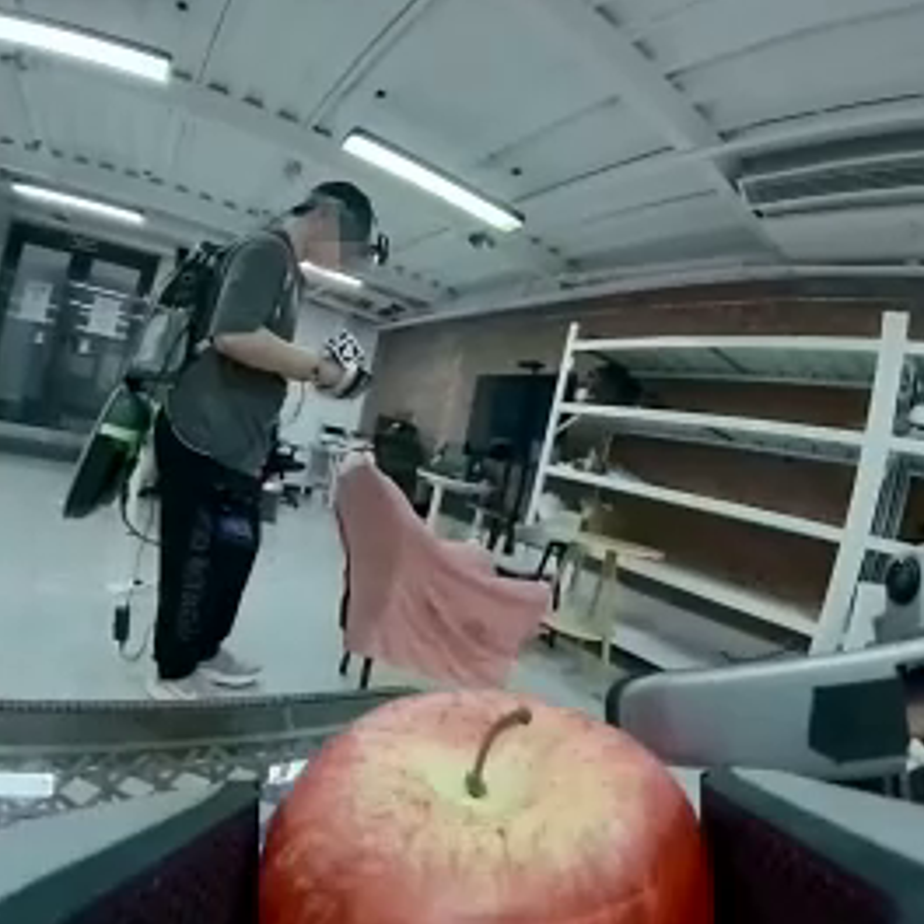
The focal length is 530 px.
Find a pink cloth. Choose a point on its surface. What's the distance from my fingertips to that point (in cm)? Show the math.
Where the fingertips would meet: at (527, 769), depth ≈ 11.0 cm
Pink cloth: at (432, 603), depth ≈ 155.6 cm
Ahead = object depth - fingertip depth = 155.6 - 11.0 = 144.6 cm
Right of the fingertips ≈ -18.2 cm
Down from the fingertips ≈ 17.5 cm
Distance = sqrt(ahead^2 + right^2 + down^2) = sqrt(144.6^2 + (-18.2)^2 + 17.5^2) = 146.8 cm
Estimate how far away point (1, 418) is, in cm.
431.5
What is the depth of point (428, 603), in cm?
155.3
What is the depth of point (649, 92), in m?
1.96
